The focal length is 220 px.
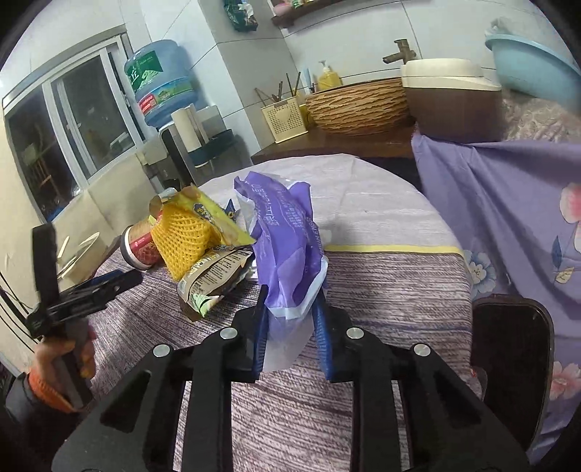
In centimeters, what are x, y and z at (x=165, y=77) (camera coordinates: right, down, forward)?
(-49.2, -61.9, 61.1)

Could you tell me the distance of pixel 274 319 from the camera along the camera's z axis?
0.10m

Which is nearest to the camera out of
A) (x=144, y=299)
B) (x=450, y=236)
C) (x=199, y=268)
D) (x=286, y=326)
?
(x=286, y=326)

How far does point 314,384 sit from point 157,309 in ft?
0.79

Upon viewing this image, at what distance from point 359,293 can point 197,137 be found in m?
0.74

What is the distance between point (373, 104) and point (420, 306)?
49.4 centimetres

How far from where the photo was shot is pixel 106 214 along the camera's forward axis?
78.4 centimetres

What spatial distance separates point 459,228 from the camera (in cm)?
40.4

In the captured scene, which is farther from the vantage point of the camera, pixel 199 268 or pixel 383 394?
pixel 199 268

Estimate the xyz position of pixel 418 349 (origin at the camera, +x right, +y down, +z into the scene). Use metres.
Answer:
(0.048, 0.043, 0.065)

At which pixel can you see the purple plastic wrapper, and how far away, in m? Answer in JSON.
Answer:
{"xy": [287, 247], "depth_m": 0.117}

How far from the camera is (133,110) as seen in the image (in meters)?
0.80

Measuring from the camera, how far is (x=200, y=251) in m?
0.28

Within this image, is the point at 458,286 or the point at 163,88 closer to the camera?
the point at 458,286

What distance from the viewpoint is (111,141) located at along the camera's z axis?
2.567ft

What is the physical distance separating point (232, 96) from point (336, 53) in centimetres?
48.7

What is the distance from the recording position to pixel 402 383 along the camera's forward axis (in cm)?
6.2

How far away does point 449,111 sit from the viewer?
30.3cm
